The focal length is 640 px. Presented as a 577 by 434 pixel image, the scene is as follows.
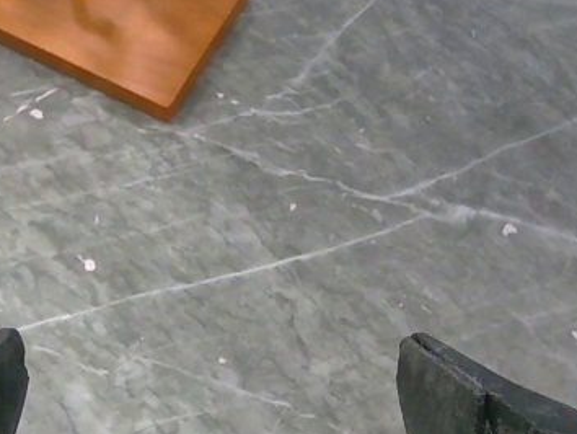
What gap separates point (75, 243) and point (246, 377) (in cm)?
13.1

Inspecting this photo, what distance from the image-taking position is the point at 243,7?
0.468 m

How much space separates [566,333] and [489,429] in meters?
0.335

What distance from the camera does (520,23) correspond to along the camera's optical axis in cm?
49.7

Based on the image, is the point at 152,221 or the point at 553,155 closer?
the point at 152,221

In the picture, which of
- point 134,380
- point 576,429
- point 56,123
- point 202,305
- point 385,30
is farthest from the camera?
point 385,30

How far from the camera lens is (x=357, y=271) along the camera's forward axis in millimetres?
399

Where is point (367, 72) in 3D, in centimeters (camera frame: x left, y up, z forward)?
(-5.4, 9.9, 46.0)

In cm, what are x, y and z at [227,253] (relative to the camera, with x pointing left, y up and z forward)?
(3.8, -2.3, 39.2)

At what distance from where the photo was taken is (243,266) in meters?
0.390

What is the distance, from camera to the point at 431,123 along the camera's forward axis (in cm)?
45.1

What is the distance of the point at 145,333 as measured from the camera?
36.5cm

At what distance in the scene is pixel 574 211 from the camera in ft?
1.438

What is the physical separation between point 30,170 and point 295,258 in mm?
176

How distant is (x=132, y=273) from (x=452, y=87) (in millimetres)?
256

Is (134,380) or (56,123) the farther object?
(56,123)

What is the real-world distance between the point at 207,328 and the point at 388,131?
18.2 cm

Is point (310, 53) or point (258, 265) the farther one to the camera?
point (310, 53)

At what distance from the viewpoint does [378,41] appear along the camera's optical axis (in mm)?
472

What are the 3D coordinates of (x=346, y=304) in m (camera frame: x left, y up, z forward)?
(-0.034, -0.053, 0.390)

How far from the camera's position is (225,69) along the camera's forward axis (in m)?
0.445

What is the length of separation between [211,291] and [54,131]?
14.7 cm

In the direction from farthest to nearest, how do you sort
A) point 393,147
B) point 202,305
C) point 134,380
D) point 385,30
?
point 385,30, point 393,147, point 202,305, point 134,380
